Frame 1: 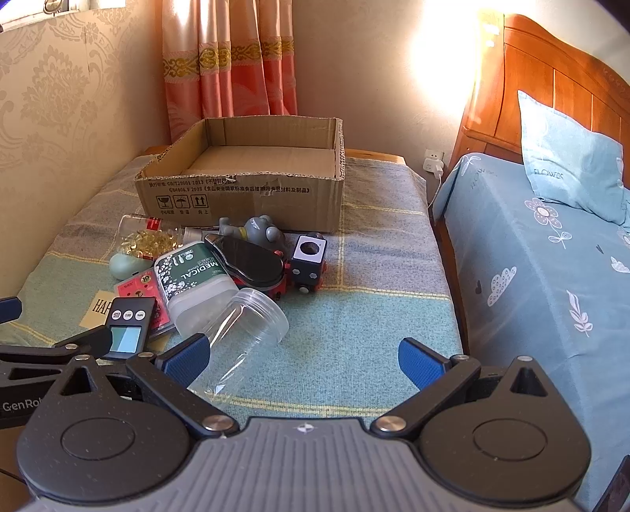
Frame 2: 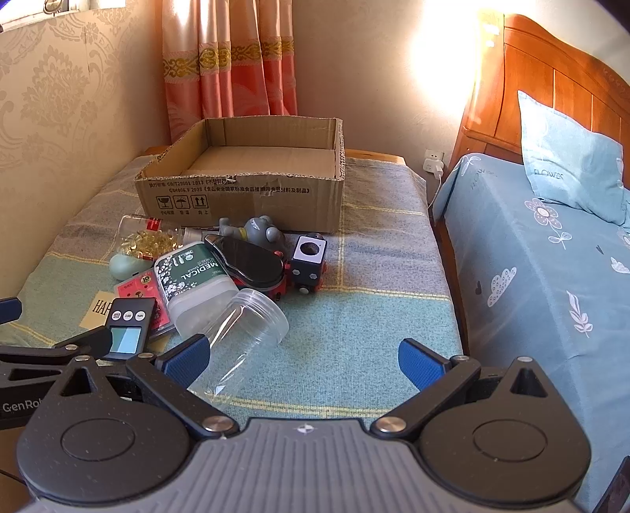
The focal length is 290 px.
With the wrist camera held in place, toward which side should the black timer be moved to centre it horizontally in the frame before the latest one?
Right.
